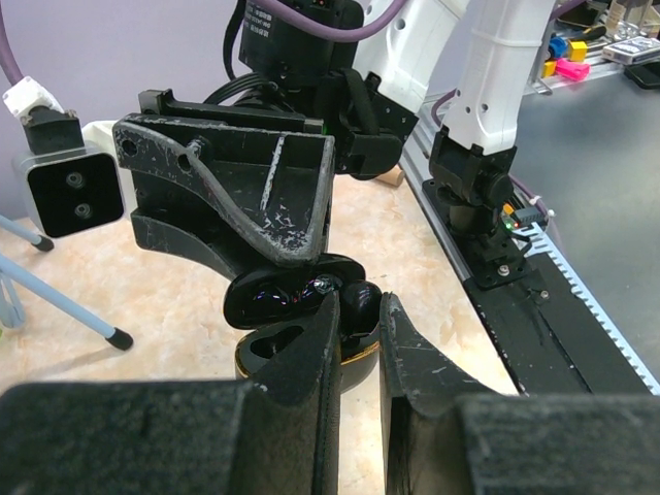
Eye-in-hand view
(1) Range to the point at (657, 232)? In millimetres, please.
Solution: 536 millimeters
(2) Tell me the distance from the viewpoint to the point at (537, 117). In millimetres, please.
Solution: 720 millimeters
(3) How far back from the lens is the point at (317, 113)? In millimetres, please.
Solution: 313 millimeters
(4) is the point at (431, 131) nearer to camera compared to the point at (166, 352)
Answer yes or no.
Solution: no
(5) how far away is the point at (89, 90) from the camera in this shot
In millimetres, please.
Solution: 645 millimeters
